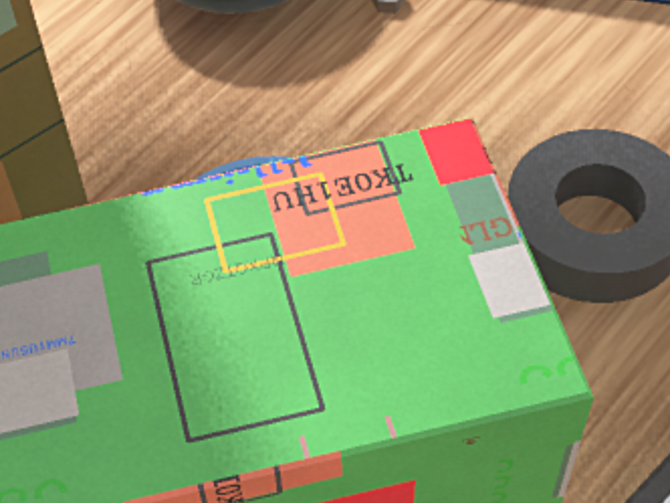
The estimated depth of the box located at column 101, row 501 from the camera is 197 mm.
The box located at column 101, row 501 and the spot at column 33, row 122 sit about 141 mm from each other.
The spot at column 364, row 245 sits 224 mm from the camera.
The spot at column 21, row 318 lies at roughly 217 mm from the camera.
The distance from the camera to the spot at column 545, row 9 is 565 mm.
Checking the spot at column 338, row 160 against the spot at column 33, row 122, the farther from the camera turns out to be the spot at column 33, row 122.
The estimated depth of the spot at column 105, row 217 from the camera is 229 mm.
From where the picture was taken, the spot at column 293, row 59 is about 552 mm away.
